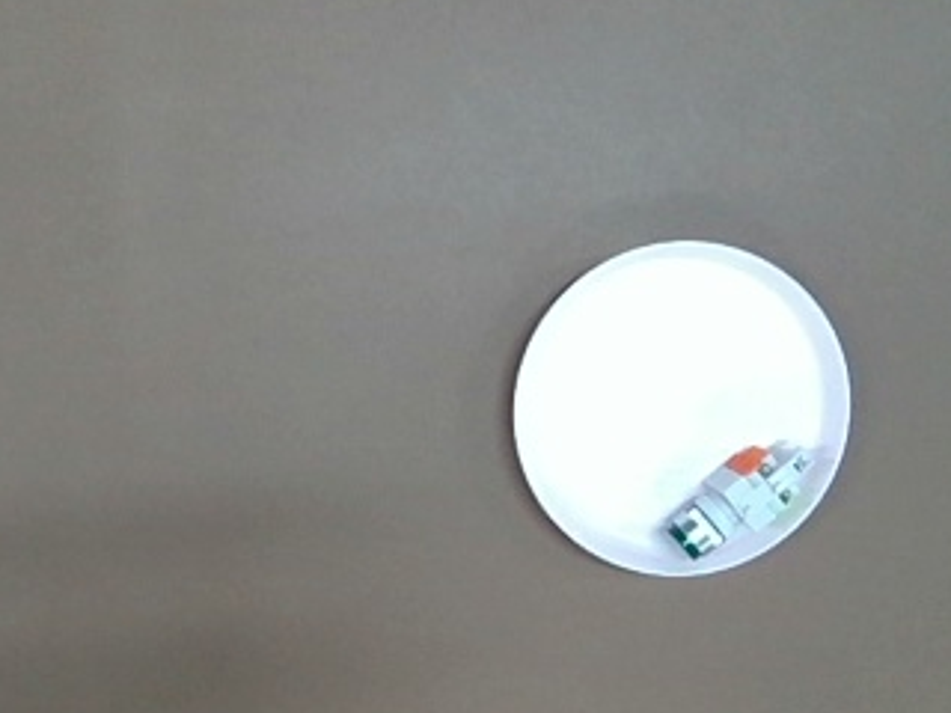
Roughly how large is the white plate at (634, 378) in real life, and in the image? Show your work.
Physical size ≈ 18.8 cm
Opposite edges: (512, 409), (851, 409)
Apparent size = 851 − 512 = 339 px
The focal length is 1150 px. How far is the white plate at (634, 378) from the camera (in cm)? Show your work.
Depth = focal length × physical size ÷ apparent size = 1150 × 18.8 ÷ 339 = 63.8 cm
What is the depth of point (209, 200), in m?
0.639
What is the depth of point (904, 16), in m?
0.623
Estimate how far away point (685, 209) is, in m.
0.637
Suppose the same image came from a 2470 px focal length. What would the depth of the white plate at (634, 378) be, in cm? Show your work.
Depth = focal length × physical size ÷ apparent size = 2470 × 18.8 ÷ 339 = 137.0 cm
